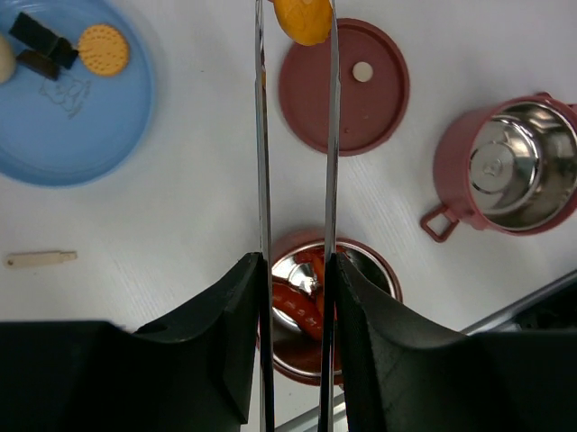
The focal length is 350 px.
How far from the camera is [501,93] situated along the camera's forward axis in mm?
413

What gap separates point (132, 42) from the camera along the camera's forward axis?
0.353 metres

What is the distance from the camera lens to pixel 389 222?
0.419 metres

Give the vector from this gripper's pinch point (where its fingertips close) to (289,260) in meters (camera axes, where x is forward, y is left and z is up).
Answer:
(0.246, 0.005, -0.030)

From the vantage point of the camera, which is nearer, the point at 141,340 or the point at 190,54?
the point at 141,340

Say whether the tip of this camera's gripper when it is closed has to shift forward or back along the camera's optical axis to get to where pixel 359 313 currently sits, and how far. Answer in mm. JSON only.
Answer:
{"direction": "back", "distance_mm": 62}

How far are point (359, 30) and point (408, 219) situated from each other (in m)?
0.220

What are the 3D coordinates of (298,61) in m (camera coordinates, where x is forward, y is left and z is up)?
(0.380, -0.006, 0.168)

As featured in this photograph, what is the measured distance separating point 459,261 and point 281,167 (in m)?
0.248

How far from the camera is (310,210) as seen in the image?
1.334ft

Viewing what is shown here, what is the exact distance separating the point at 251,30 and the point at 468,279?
390 millimetres

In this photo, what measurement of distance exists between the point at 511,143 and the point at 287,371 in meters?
0.363

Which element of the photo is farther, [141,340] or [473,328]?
[473,328]

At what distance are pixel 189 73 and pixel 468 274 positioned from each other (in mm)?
405

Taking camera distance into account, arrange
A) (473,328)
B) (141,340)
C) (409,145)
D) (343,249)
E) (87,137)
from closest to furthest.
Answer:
1. (141,340)
2. (343,249)
3. (87,137)
4. (409,145)
5. (473,328)

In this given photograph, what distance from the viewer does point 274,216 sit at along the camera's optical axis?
40.3cm

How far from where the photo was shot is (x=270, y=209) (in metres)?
0.401

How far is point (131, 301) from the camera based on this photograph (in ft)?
1.306

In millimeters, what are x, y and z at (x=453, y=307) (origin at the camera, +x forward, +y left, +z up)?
(442, -203, -115)

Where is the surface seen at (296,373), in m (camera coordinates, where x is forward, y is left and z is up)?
(0.337, -0.003, -0.152)

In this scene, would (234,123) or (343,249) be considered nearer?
(343,249)

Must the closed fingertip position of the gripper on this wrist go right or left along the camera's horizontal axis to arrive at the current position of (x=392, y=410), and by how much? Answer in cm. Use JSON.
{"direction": "right", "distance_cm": 1.7}

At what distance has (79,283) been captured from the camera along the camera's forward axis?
1.278ft

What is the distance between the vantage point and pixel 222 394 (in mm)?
78

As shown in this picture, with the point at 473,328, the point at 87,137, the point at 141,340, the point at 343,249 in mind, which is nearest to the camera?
the point at 141,340

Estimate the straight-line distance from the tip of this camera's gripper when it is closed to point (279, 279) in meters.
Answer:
0.251

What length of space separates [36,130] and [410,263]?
43.9cm
